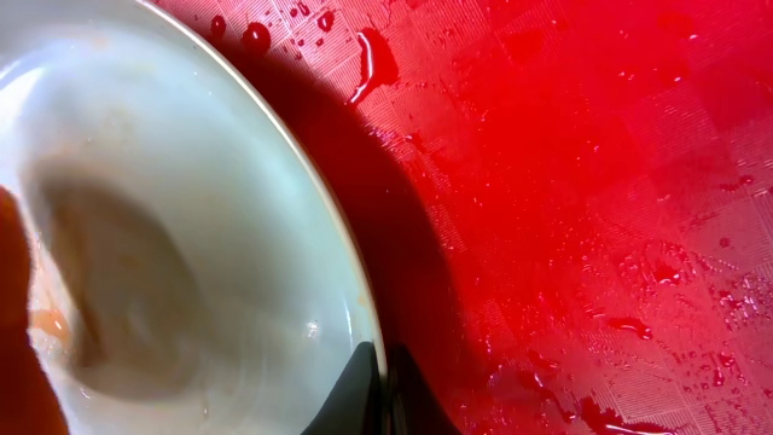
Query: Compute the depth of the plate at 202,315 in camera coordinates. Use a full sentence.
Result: From the look of it, the plate at 202,315 is 0.116 metres from the camera.
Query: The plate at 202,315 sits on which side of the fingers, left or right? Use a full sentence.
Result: To reach the plate at 202,315, the hand has to go left.
